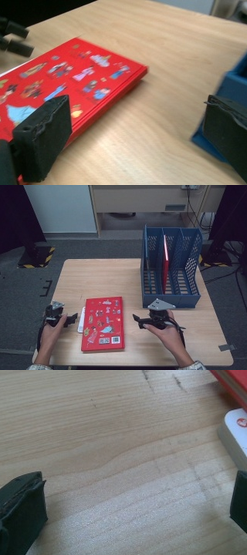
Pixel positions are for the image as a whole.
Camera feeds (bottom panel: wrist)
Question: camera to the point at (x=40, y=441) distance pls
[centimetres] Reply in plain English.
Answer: Relative to the camera, the point at (x=40, y=441) sits at a depth of 12.1 cm.

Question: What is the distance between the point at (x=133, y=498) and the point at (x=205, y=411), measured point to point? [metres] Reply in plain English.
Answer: Between the point at (x=133, y=498) and the point at (x=205, y=411), the distance is 0.078 m.

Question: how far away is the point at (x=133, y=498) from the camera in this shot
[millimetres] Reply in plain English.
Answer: The depth of the point at (x=133, y=498) is 107 mm.

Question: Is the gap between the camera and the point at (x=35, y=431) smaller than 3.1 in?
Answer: no

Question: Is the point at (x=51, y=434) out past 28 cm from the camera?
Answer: no

